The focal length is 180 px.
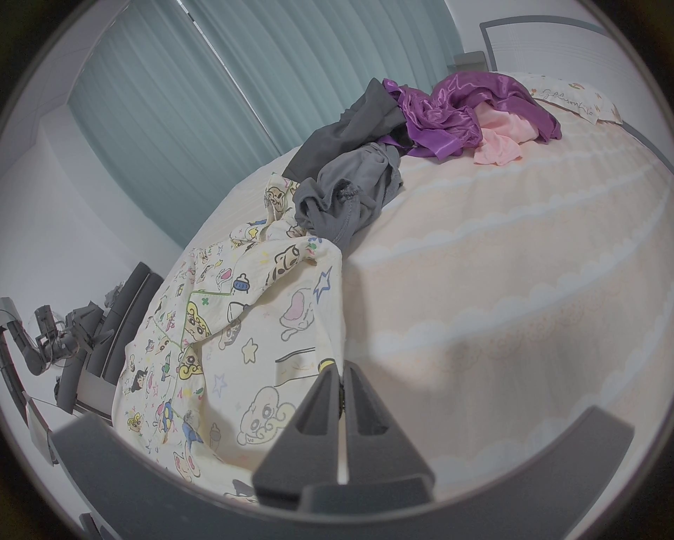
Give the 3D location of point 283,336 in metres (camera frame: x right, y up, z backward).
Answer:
(-0.042, -0.052, -0.135)

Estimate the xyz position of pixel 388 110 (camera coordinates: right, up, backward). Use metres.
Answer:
(0.081, 0.249, -0.222)

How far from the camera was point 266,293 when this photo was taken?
167 millimetres

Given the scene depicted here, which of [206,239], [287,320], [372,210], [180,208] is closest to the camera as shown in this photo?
[287,320]

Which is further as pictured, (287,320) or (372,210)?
(372,210)

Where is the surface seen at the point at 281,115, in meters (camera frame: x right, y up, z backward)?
(-0.393, 1.096, -1.016)

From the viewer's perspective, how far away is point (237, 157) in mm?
1206

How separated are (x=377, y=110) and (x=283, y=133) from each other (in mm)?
1253

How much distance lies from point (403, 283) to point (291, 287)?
0.312 ft

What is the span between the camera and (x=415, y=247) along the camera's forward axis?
5.86 inches

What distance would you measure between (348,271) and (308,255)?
0.129 ft

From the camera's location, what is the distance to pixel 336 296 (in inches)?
4.66

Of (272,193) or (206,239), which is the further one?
(206,239)

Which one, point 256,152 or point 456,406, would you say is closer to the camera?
point 456,406

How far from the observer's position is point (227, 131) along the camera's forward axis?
1041mm

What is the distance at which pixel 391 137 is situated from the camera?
0.839 feet

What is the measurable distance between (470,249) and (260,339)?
0.19m

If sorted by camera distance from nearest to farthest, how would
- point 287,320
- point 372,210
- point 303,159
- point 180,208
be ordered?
1. point 287,320
2. point 372,210
3. point 303,159
4. point 180,208

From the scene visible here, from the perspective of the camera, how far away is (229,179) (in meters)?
1.34

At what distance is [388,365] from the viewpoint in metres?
0.10

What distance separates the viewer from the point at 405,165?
0.25 meters

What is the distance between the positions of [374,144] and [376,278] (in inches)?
8.33

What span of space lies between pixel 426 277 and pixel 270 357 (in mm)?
137
